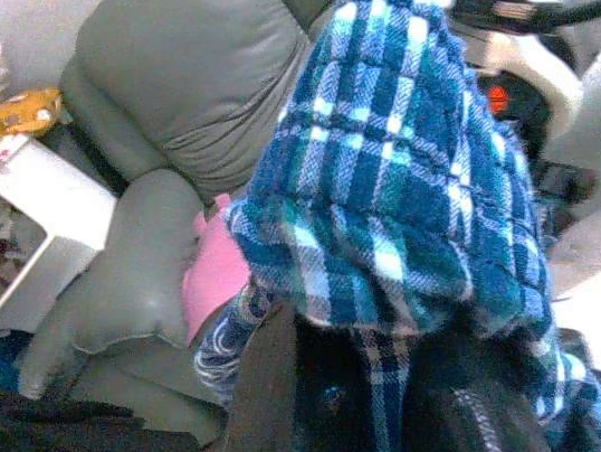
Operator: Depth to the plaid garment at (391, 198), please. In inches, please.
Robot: The camera is 2.4 inches from the plaid garment at (391, 198).
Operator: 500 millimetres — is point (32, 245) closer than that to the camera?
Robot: No
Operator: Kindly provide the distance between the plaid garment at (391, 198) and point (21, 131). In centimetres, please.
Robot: The distance is about 131.6 centimetres.
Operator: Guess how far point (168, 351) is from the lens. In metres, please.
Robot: About 0.918 metres.
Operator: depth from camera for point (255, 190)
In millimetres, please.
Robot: It's 71 millimetres away.
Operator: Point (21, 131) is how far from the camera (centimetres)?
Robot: Close to 115.2 centimetres.
